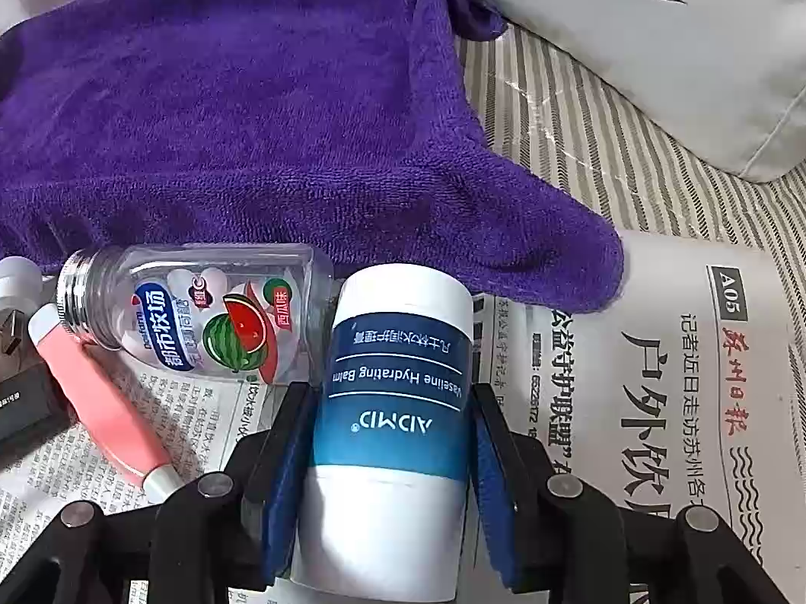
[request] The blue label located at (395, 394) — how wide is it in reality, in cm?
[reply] Looks like 2.9cm.
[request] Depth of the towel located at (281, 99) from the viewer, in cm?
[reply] 19.7cm from the camera.
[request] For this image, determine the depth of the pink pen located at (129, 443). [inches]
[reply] 4.2in from the camera.
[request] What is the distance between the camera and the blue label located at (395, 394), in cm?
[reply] That's 9.0cm.
